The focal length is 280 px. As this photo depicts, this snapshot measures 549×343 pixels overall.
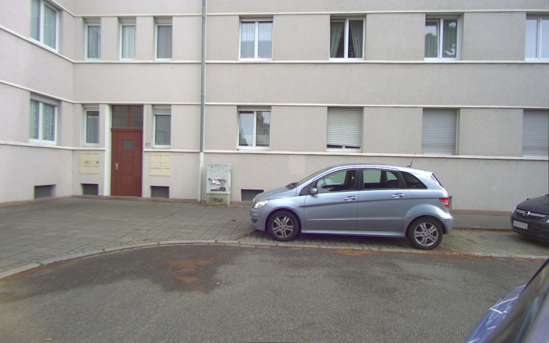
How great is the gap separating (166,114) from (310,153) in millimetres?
5279

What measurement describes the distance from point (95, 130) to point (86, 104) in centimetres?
92

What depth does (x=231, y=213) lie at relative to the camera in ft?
26.8

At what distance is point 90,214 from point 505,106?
12.8 meters

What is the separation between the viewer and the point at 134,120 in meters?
12.0

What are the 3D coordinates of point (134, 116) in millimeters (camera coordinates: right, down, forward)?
(-5767, -2102, 12025)

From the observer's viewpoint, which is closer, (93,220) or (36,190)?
(93,220)

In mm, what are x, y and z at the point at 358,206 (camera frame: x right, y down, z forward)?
(1718, 730, 5593)

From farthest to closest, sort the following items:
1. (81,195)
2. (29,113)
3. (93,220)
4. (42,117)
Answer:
(81,195), (42,117), (29,113), (93,220)

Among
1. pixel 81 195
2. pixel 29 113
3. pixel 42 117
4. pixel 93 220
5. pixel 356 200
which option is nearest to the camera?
pixel 356 200

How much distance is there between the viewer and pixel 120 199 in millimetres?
10119

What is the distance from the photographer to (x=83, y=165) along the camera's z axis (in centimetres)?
1027

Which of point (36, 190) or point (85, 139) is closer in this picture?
point (36, 190)

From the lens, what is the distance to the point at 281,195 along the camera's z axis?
5915 millimetres

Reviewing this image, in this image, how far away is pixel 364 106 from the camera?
373 inches

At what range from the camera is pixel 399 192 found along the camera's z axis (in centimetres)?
553

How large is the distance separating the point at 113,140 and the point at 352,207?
8.93m

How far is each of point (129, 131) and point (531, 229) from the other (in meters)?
12.0

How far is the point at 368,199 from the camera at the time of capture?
5529 mm

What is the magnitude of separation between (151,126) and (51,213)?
4019 millimetres

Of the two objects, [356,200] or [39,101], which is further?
[39,101]

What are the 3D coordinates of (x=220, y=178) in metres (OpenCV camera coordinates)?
(-1.69, 0.32, 9.45)

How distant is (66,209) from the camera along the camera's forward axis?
7.93 meters
